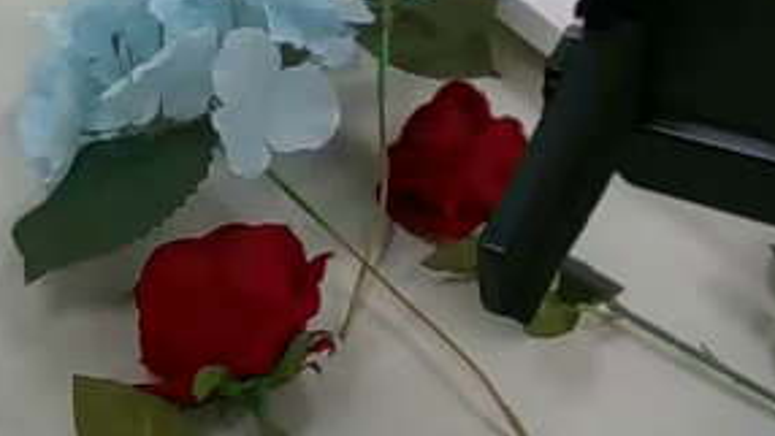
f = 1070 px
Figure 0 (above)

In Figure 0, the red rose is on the left.
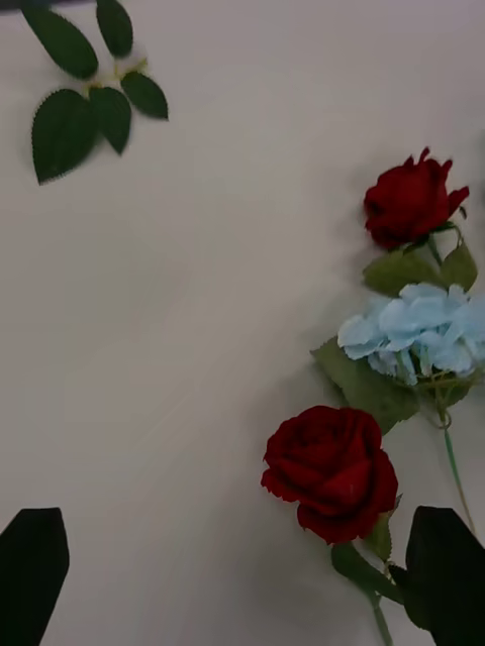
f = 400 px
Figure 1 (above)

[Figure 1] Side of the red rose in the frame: right.
